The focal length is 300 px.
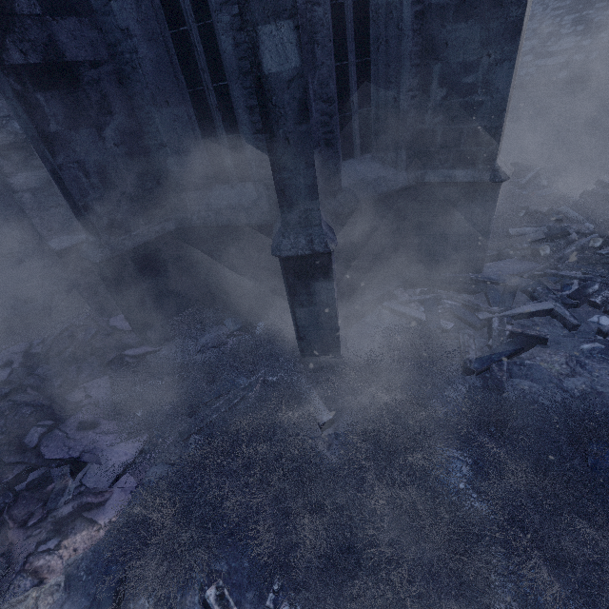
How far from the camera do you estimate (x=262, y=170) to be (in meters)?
4.33

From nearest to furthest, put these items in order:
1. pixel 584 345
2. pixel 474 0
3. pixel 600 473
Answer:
pixel 600 473
pixel 474 0
pixel 584 345

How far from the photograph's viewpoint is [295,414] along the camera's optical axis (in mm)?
4199

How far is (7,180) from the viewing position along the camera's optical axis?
5.29 metres

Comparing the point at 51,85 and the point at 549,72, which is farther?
the point at 549,72

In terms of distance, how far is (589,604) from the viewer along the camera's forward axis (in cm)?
253

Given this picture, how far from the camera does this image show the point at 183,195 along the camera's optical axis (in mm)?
5098

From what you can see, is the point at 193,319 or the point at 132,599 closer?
the point at 132,599

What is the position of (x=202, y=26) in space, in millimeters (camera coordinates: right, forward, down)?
(-1340, 3990, -3647)

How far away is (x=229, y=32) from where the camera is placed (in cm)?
349

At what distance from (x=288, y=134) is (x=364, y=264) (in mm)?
2966

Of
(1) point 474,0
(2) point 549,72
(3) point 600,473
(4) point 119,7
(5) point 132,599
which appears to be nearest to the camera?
(5) point 132,599

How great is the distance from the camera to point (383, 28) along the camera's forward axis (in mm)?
4273

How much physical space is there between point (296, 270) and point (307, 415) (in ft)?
6.46

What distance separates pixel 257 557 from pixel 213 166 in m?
5.39

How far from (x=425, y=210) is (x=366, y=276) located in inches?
64.2

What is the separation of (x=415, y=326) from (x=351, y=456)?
2526 mm

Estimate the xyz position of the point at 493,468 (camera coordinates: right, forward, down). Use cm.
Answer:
(212, 341, 184)

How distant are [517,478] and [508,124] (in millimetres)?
14817

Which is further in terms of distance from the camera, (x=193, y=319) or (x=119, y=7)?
(x=193, y=319)

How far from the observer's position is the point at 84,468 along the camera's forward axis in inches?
162

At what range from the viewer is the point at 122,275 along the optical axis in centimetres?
489

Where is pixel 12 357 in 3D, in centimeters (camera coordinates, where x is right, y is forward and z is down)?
(-583, 608, 105)
